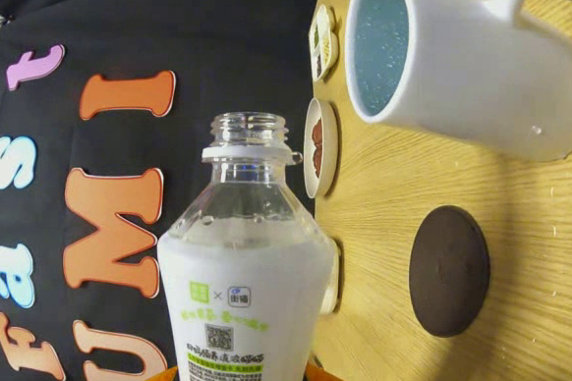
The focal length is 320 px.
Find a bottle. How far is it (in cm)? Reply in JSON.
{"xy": [246, 251], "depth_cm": 8.6}
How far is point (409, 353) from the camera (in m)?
0.206
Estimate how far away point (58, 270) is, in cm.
81.6
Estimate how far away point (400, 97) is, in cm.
6.5
